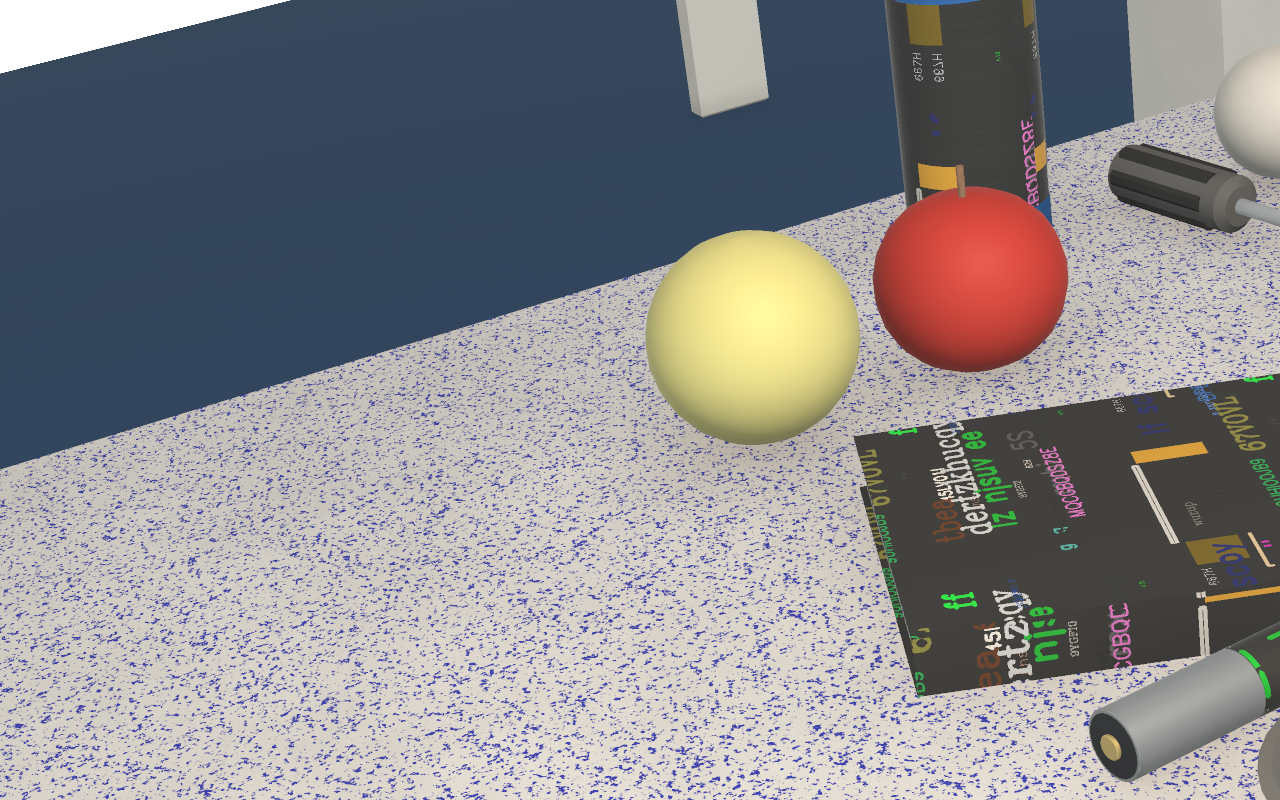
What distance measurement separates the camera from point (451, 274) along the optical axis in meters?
3.556

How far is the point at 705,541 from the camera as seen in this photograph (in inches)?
27.94

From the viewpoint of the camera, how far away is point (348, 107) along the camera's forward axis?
4.408 metres

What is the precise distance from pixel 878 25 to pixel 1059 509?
150.29 inches

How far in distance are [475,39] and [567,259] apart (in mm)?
1278

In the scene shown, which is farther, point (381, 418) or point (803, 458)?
point (381, 418)

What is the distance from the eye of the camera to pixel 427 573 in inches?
28.21

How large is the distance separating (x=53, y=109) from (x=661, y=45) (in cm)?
119.1

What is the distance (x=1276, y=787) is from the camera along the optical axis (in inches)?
20.66

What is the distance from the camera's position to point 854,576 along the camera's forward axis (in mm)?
678

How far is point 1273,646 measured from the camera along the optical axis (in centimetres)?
58.1

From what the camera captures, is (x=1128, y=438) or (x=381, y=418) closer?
(x=1128, y=438)

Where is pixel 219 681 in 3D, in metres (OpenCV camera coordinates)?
(-0.117, 0.078, 0.676)

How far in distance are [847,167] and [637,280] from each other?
2859mm

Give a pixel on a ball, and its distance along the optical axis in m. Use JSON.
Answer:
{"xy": [752, 337], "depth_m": 0.723}

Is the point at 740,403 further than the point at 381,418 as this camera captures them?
No

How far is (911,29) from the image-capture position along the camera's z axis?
0.848m

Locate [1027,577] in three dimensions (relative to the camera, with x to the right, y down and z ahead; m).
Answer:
(0.100, 0.046, 0.628)
